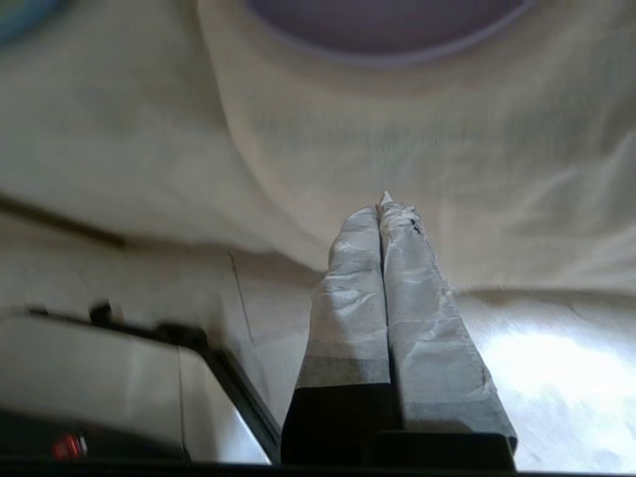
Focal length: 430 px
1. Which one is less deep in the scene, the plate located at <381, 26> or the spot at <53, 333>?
the plate located at <381, 26>
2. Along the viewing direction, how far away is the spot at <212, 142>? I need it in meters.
~0.254 m
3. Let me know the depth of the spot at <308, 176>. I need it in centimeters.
~26.1 cm
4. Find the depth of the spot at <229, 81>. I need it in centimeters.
~23.9 cm
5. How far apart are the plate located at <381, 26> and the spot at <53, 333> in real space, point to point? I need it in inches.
~18.4 in
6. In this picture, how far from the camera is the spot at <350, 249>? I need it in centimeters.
~10.4 cm
